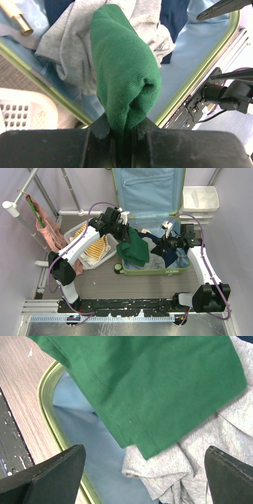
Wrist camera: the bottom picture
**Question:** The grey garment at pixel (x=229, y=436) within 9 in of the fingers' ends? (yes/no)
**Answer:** yes

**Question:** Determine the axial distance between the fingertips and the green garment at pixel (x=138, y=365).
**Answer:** 10 cm

